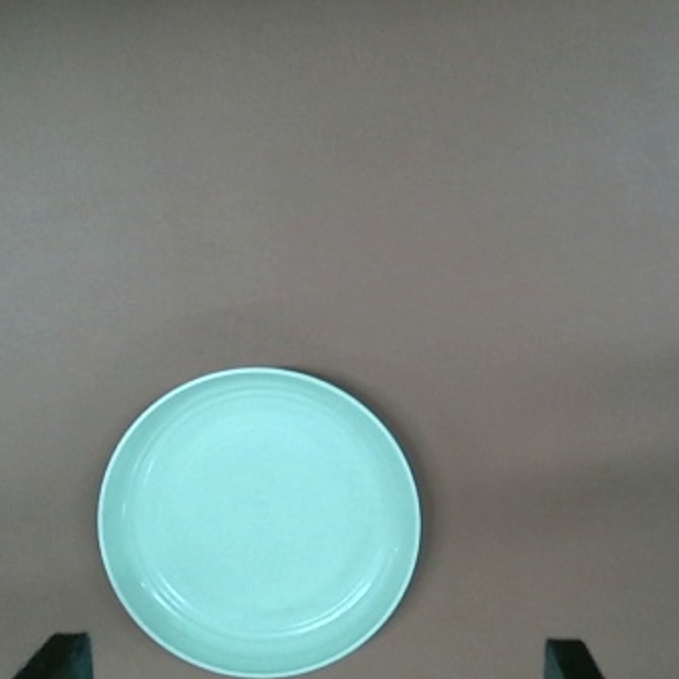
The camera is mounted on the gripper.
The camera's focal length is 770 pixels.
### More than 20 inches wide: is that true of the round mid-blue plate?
no

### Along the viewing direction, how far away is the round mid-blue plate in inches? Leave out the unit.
19.4

